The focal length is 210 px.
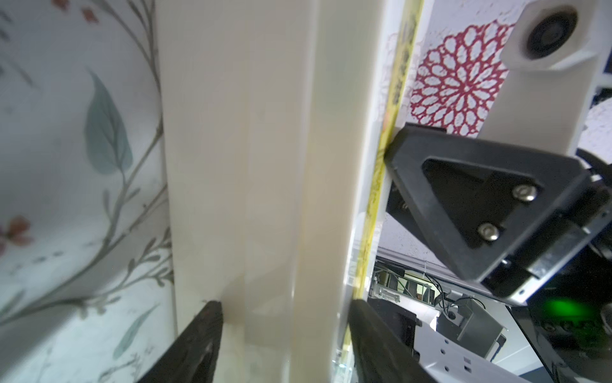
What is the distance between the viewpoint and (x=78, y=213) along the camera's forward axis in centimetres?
7.7

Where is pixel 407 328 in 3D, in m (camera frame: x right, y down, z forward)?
(0.180, 0.202, 0.330)

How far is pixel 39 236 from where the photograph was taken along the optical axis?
0.07 metres

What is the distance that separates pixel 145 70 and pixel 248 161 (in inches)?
2.39

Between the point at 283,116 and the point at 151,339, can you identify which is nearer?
the point at 283,116

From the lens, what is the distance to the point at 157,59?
0.09m

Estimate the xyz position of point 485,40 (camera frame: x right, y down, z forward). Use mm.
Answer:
(297, -213, 325)

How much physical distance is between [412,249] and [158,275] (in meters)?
0.73

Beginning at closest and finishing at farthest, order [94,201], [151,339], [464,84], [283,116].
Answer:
[283,116], [94,201], [151,339], [464,84]

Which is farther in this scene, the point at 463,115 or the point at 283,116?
the point at 463,115

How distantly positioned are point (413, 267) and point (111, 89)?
80.7 cm

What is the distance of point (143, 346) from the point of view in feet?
0.36

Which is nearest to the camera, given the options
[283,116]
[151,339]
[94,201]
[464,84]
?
[283,116]

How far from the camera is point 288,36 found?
54 mm

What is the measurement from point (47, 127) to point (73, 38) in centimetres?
2.8

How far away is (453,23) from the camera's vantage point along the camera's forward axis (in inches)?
12.98

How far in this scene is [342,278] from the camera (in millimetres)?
72

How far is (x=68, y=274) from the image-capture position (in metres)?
0.08

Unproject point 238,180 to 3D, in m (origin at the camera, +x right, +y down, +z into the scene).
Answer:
(-0.018, -0.003, 0.074)

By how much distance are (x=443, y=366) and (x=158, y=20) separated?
0.43 m

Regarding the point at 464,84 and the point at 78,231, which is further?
the point at 464,84

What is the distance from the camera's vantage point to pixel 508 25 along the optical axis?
307 millimetres

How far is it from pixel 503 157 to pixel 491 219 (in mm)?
26
